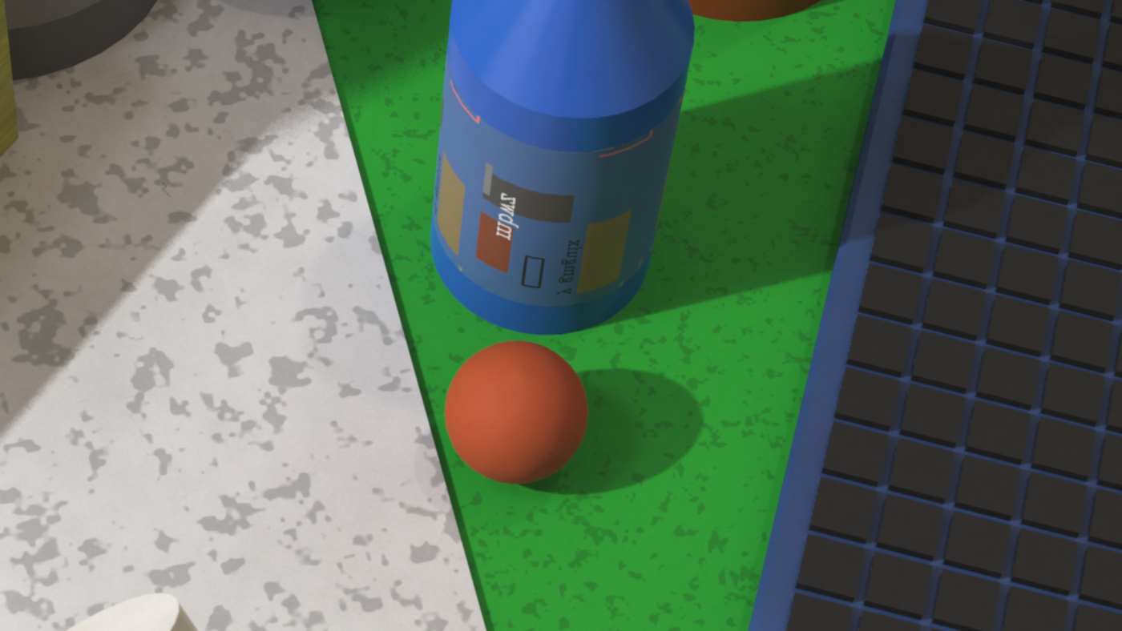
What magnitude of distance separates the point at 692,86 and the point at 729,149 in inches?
1.02

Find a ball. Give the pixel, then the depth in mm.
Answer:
[516,411], 788 mm

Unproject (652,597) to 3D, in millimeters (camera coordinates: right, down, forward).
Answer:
(25, 78, 802)

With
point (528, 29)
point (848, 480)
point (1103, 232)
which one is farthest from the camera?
point (1103, 232)

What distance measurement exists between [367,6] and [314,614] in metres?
0.216

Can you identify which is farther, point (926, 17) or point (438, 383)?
point (926, 17)

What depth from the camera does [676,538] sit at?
81.3 centimetres

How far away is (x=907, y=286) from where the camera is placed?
84.8 centimetres

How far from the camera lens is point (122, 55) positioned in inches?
34.96

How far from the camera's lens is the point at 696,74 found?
90.7 cm

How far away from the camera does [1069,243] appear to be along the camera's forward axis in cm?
86.6

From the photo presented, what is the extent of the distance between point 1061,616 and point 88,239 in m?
0.299

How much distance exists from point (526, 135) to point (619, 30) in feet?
0.128

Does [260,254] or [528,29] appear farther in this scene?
[260,254]

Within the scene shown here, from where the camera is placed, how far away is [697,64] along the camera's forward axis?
909 mm

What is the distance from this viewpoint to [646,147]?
2.579 feet

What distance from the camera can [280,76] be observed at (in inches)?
35.00

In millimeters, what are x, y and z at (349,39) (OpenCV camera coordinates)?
(-66, -86, 902)
